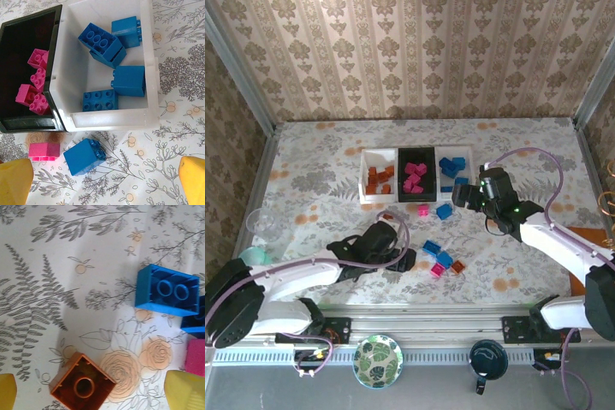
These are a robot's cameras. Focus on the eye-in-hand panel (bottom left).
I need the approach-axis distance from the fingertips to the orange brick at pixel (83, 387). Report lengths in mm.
20 millimeters
